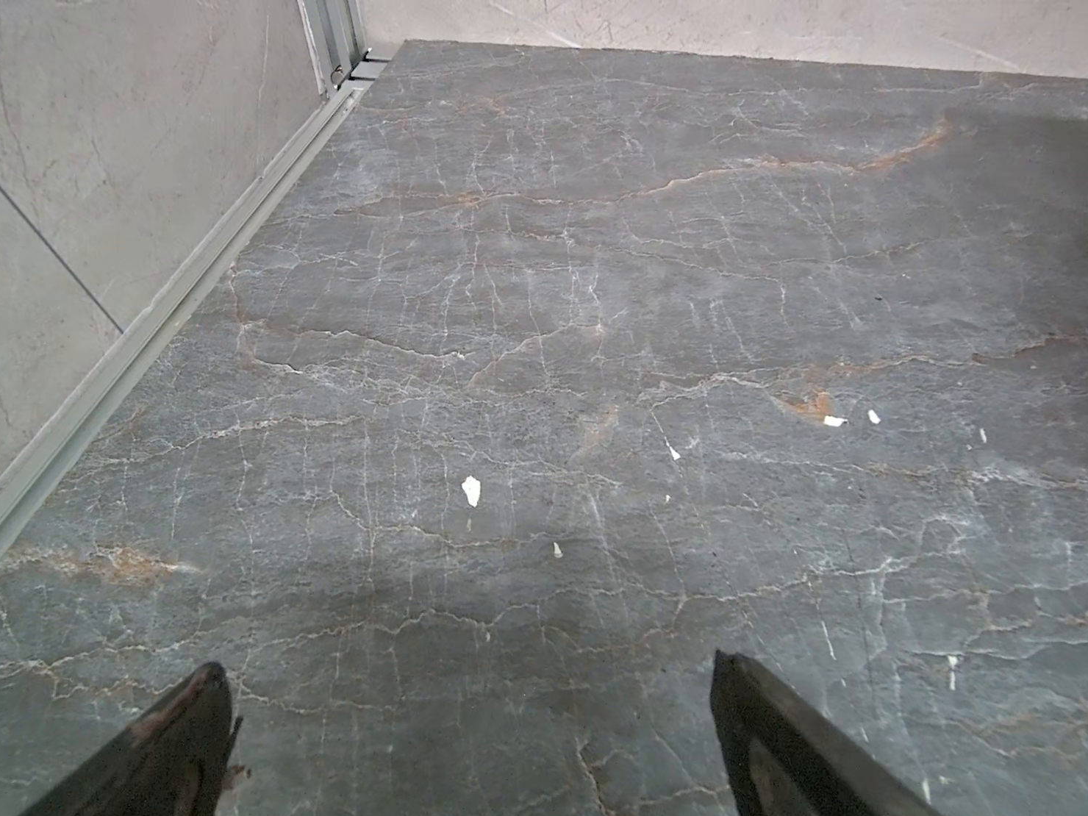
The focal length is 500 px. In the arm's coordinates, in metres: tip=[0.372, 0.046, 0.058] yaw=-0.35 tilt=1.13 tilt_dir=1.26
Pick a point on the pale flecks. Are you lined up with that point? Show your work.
Pale flecks: pixel (472, 491)
Where the gripper would land if lowered straight down: (486, 738)
Gap right in the picture ~ -0.004 m
Gap up in the picture ~ 0.069 m
Picture right, in the arm's axes = (cos(yaw), sin(yaw)) = (cos(-0.35), sin(-0.35)) = (0.939, -0.343)
Picture up, in the arm's axes = (-sin(yaw), cos(yaw)) = (0.343, 0.939)
Move = gap right * picture right + gap up * picture up = -0.004 * (0.939, -0.343) + 0.069 * (0.343, 0.939) = (0.020, 0.066) m
New position = tip + move = (0.372, 0.046) + (0.020, 0.066) = (0.392, 0.112) m
Distance to move = sqrt(0.020**2 + 0.066**2) = 0.069 m
Lined up (within 0.02 m)? 0.069 >= 0.02, so no
